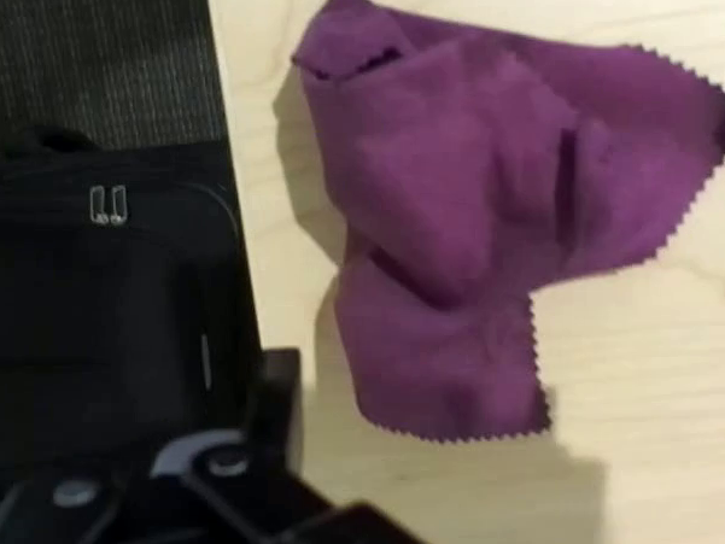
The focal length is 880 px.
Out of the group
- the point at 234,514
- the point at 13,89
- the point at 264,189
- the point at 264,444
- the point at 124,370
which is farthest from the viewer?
the point at 13,89

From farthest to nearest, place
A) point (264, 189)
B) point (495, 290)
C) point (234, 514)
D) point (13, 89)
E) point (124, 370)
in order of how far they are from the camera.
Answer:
point (13, 89), point (124, 370), point (264, 189), point (495, 290), point (234, 514)

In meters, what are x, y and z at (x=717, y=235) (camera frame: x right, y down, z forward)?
(0.100, -0.010, 0.249)

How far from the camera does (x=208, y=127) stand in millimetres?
1035

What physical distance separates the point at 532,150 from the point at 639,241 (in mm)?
49

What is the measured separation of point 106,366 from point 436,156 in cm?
67.8

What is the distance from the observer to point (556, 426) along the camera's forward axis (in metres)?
0.26

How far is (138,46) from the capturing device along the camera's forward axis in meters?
1.02

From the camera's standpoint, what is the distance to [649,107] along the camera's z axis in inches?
9.14

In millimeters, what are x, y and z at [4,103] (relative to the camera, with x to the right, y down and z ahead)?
(-417, -196, 1040)

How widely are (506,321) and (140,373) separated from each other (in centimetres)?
63.4

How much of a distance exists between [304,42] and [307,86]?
0.01 meters

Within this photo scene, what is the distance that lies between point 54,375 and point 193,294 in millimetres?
153

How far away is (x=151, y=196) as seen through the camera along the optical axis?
80.9cm

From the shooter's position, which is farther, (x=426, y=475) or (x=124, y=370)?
(x=124, y=370)

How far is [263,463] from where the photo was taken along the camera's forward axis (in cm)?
11.9

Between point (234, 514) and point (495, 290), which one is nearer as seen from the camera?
point (234, 514)

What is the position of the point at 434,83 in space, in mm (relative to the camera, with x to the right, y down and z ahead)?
(16, -43, 203)

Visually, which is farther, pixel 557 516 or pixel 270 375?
pixel 557 516

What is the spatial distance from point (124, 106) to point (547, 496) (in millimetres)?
876

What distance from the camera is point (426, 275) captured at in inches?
8.47

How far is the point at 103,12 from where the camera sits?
39.99 inches

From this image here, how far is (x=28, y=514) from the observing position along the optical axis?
4.09 inches
